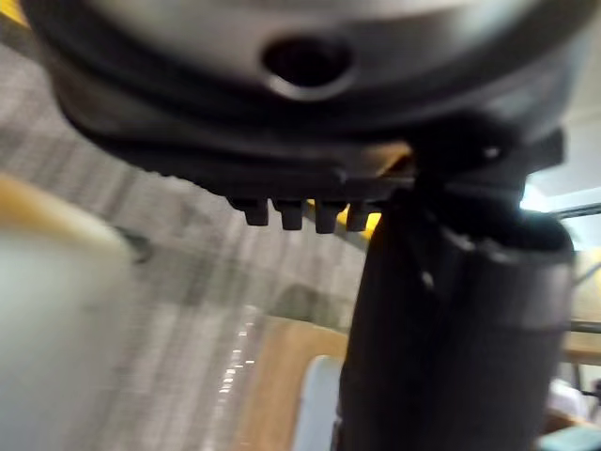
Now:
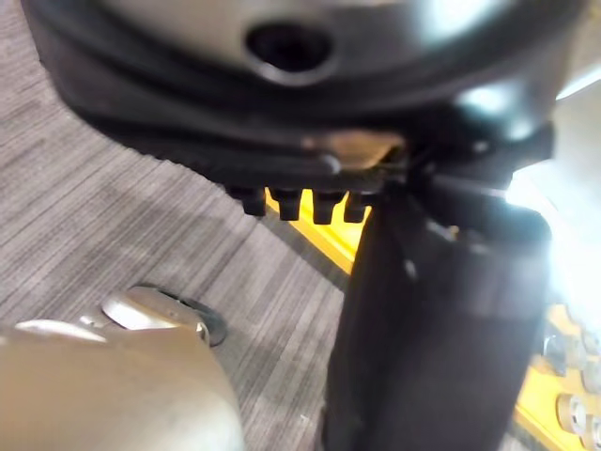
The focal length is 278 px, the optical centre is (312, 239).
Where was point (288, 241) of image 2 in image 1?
hidden
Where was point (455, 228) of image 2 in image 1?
on the gripper
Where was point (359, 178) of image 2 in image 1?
on the gripper
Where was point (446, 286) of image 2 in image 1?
on the gripper
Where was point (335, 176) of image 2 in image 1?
on the gripper
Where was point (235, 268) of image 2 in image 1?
[135, 182]
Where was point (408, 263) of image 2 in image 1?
on the gripper
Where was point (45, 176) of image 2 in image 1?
out of view
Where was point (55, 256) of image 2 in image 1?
out of view
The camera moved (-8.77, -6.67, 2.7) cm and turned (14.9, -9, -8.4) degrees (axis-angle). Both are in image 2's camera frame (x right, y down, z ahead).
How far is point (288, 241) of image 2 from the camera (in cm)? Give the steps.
Same point in image 1: hidden, so can't triangulate
Depth ≈ 68.8 cm
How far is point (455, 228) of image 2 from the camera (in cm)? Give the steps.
Same point in image 1: it moves with the camera, so can't triangulate
Depth ≈ 5.0 cm
